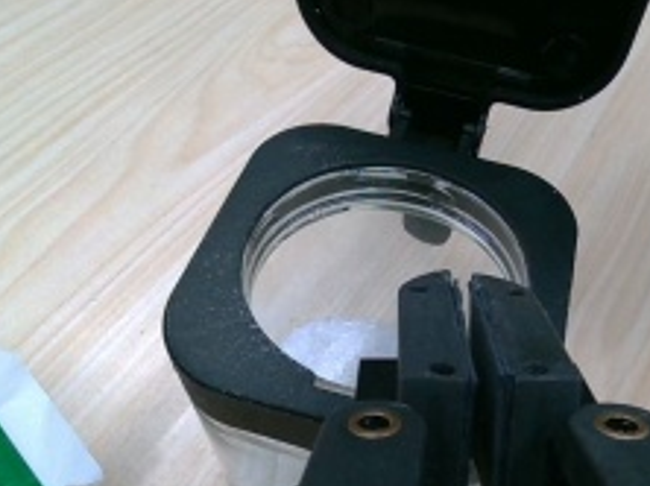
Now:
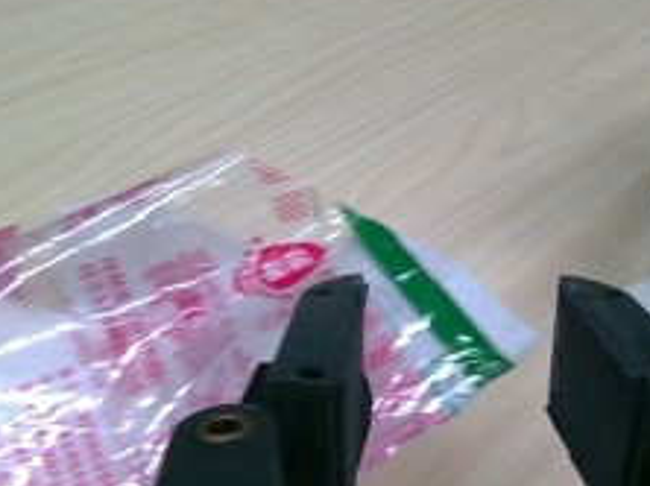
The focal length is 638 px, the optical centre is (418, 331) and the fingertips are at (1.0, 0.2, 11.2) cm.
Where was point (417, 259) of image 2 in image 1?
out of view
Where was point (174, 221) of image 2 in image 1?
out of view
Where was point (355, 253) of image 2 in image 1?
out of view
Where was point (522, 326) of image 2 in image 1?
[88, 458]
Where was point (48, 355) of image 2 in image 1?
out of view
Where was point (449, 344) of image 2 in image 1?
out of view
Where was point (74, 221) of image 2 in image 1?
out of view
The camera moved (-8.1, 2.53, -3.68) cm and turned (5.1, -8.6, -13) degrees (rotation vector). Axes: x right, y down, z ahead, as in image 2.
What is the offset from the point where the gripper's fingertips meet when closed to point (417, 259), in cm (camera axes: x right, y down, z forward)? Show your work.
Same point in image 1: out of view, so can't triangulate
Depth ~ 19.7 cm
Right of the camera = (x - centre x) * depth / focal length = (417 - 418) * 19.7 / 638 = 0.0 cm
Down from the camera = (y - centre y) * depth / focal length = (259 - 331) * 19.7 / 638 = -2.2 cm
From the fingertips = (right, down, depth) - fingertips = (0.0, -2.2, 19.7) - (1.0, 0.2, 11.2) = (-1.0, -2.4, 8.5) cm
Would the fingertips close on that exact spot? no
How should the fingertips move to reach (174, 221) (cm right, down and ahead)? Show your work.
Same point in image 1: out of view, so can't triangulate
Depth ~ 18.8 cm
Right of the camera = (x - centre x) * depth / focal length = (174 - 418) * 18.8 / 638 = -7.2 cm
Down from the camera = (y - centre y) * depth / focal length = (221 - 331) * 18.8 / 638 = -3.2 cm
From the fingertips = (right, down, depth) - fingertips = (-7.2, -3.2, 18.8) - (1.0, 0.2, 11.2) = (-8.2, -3.4, 7.6) cm
Would the fingertips close on that exact spot? no
